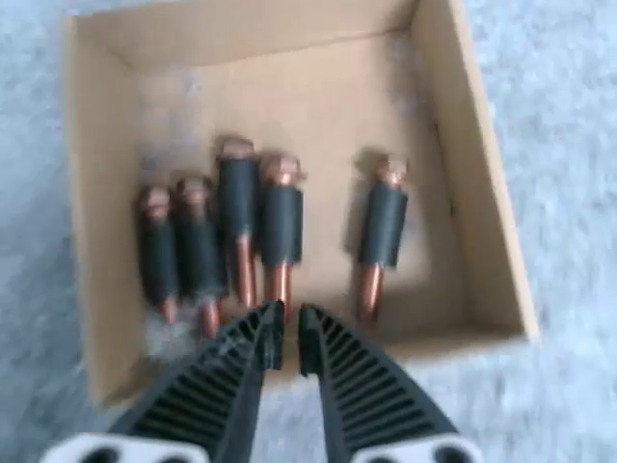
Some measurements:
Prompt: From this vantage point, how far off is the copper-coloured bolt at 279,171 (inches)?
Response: 7.5 in

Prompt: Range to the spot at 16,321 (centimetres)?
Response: 20.7 cm

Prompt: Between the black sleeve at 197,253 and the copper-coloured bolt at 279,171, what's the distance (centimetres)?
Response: 5.0 cm

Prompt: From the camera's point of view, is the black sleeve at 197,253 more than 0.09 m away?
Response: yes

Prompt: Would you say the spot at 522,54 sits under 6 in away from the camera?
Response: no

